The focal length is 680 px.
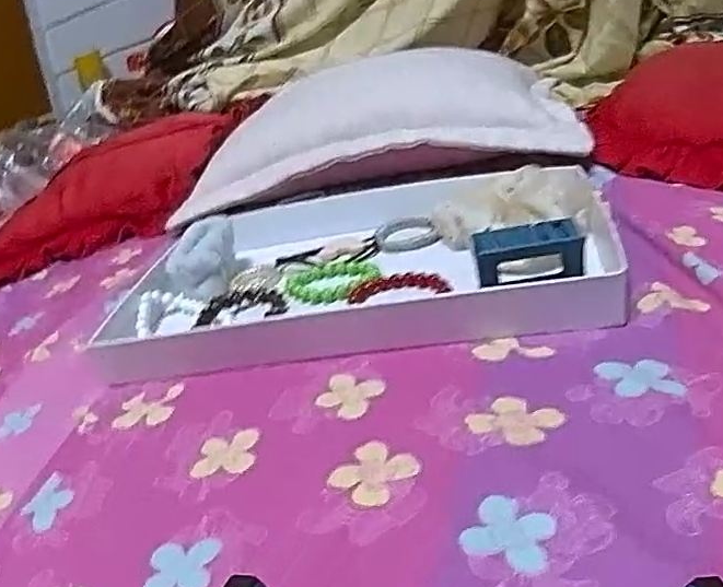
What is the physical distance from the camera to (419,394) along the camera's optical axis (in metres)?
0.343

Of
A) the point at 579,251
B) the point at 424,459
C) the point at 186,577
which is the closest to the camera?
the point at 186,577

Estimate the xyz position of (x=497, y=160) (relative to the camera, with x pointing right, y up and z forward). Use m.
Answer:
(0.135, 0.139, 0.676)

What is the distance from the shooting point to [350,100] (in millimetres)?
682

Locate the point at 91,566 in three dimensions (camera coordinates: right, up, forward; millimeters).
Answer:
(-131, -121, 280)

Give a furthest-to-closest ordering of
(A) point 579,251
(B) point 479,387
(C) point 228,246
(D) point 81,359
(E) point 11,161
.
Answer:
1. (E) point 11,161
2. (C) point 228,246
3. (D) point 81,359
4. (A) point 579,251
5. (B) point 479,387

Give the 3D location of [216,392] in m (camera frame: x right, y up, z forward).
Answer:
(-0.087, -0.057, 0.391)

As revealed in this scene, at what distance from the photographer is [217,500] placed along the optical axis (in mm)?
303

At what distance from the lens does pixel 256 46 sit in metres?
1.196

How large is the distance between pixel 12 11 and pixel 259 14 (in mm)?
682

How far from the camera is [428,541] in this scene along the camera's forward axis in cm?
25.0

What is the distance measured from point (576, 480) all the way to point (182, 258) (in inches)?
13.75

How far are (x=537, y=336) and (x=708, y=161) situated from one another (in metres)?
0.304

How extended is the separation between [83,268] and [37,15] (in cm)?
105.2

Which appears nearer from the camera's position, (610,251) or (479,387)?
(479,387)

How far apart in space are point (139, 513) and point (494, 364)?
199 millimetres

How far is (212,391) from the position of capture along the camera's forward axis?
1.296 ft

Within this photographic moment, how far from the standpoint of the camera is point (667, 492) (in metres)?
0.240

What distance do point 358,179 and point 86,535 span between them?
18.75 inches

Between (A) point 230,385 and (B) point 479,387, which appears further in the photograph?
(A) point 230,385

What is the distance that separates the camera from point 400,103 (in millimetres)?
653

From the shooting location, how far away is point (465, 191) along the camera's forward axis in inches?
20.29
